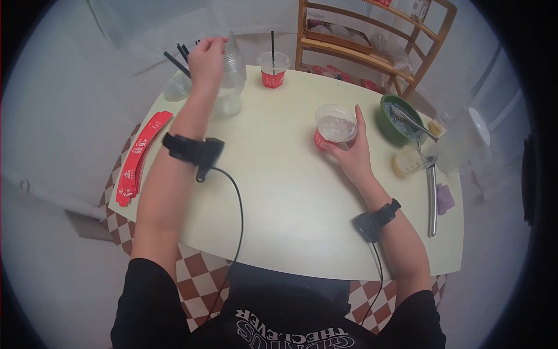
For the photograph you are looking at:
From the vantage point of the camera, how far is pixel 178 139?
25.6cm

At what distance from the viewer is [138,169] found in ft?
1.29

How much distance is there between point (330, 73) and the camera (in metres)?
0.86

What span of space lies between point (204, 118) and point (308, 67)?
980 mm

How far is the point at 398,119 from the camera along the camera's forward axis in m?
0.39

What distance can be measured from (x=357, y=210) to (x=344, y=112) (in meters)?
0.22

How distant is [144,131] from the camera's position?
44.0 centimetres

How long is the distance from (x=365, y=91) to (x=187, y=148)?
570mm

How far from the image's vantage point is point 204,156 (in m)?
0.28

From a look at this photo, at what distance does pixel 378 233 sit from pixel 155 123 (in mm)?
654

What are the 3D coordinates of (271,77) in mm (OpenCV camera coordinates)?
(25, -296, 452)

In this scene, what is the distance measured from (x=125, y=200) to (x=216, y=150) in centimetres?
33.5

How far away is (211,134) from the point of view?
0.44 m

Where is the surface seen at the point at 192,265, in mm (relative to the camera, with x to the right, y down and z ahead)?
(-431, 520, 946)

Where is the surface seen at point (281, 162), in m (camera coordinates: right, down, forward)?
(0.043, -0.041, 0.400)

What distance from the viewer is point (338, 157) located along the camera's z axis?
35.5 centimetres

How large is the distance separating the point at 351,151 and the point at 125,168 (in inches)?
22.71

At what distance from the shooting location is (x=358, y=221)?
34.4cm
